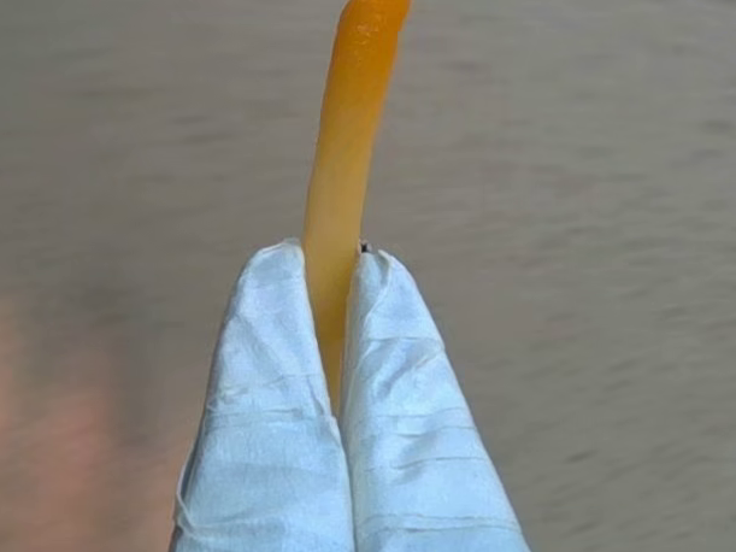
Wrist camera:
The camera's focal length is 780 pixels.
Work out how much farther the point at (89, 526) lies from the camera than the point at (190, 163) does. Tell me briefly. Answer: Looks like 40 millimeters.
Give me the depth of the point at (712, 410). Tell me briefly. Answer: Approximately 177 millimeters.
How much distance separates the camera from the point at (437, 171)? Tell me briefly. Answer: It's 159 millimeters away.
